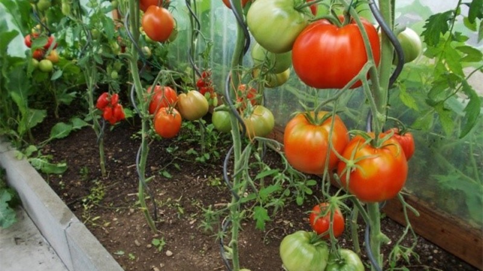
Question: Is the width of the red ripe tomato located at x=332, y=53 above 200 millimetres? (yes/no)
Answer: No.

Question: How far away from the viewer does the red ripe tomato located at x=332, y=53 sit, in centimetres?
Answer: 84.4

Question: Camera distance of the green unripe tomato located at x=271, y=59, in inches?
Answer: 42.3

